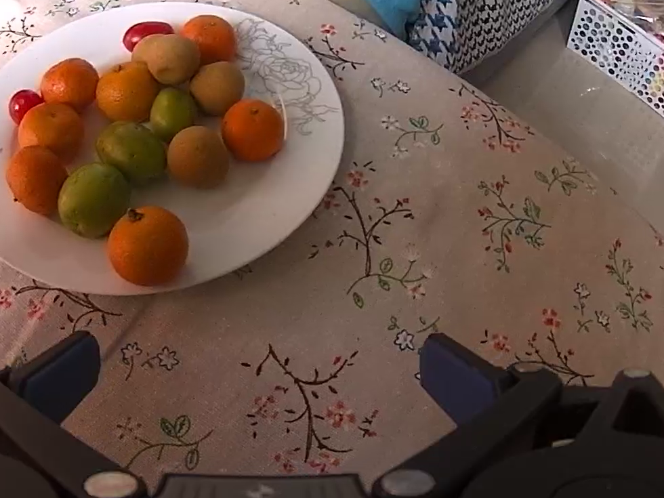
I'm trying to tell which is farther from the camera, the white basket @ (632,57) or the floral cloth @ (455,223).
white basket
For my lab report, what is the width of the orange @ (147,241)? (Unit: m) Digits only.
0.031
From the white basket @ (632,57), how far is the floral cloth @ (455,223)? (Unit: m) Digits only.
0.997
